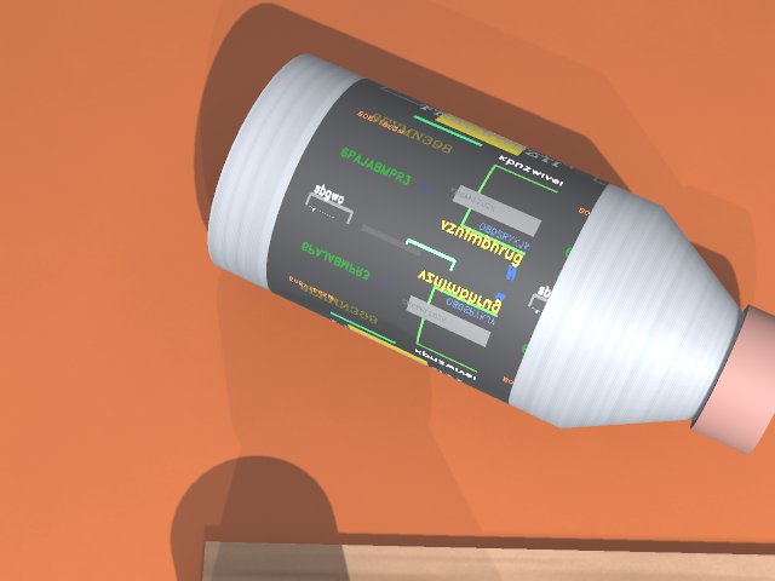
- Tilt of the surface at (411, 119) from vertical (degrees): 66°
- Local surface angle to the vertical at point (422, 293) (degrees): 37°
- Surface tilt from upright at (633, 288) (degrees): 58°
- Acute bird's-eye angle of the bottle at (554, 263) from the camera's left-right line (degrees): 27°
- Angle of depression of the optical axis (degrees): 63°
